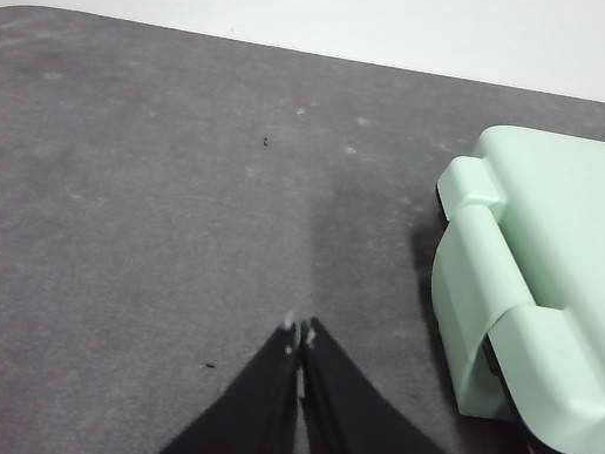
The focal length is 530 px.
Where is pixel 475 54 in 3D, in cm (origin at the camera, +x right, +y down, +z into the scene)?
(22.3, -22.3, 68.4)

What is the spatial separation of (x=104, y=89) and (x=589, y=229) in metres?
0.416

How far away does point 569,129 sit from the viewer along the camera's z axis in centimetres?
60.1

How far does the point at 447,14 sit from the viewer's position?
65.7cm

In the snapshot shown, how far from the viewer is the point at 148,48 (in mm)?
596

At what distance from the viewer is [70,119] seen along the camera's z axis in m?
0.430

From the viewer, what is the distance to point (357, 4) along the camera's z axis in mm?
651

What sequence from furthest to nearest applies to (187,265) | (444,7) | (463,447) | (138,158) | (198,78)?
(444,7)
(198,78)
(138,158)
(187,265)
(463,447)

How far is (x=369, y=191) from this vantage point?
41.5 cm

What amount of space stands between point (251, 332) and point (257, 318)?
11mm

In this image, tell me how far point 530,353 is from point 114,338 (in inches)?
7.35

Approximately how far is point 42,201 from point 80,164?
0.049 metres

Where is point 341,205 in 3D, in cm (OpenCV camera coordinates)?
(2.9, -1.6, 39.3)

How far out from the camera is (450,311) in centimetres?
26.6

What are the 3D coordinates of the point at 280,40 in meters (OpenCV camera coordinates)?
(-0.028, -0.241, 0.679)

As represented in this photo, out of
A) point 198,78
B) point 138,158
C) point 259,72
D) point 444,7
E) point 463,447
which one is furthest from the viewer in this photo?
point 444,7

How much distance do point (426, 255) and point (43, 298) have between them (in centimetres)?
23.2

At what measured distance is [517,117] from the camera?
60.4 cm

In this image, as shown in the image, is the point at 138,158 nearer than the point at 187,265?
No

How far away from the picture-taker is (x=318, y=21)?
665 millimetres

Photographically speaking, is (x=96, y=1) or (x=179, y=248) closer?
(x=179, y=248)

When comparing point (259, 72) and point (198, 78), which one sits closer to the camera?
point (198, 78)

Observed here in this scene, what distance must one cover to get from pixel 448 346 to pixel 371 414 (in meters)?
0.204
